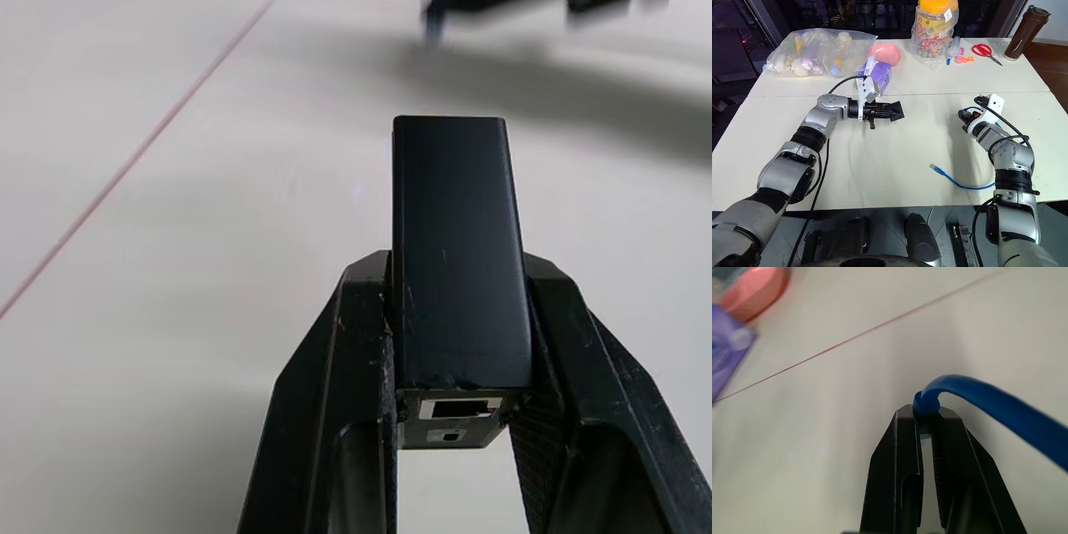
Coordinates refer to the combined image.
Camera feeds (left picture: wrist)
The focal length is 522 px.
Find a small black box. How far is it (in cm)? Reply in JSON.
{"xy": [455, 249], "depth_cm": 7.6}
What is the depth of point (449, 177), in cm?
8.3
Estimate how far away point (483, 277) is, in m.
0.073
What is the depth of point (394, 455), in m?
0.060
